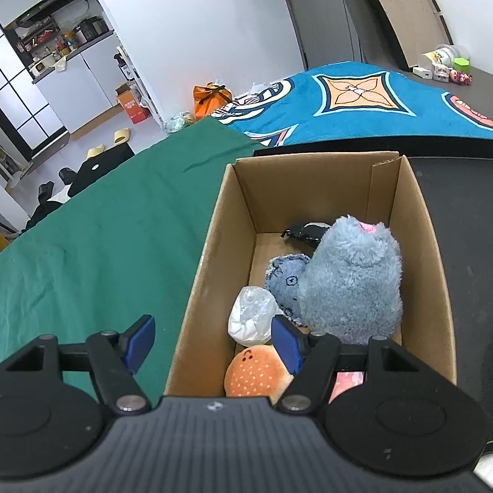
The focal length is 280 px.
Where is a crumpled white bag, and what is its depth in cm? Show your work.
Location: (251, 315)
Edge pixels: (238, 344), (269, 291)
Size in pixels = sqrt((269 - 238)^2 + (344 - 291)^2) = 61 px
Real size ≈ 4.2 cm
Distance = focal length * real size / size in pixels = 280 * 4.2 / 61 = 19.3 cm
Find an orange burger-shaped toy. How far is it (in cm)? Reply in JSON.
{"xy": [255, 374], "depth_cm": 16.6}
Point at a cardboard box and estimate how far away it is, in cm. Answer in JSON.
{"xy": [418, 235], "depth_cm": 14.8}
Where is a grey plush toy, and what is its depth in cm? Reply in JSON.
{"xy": [354, 281], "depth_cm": 14.8}
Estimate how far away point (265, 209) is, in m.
0.254
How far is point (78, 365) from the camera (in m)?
0.084
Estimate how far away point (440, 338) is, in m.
0.104
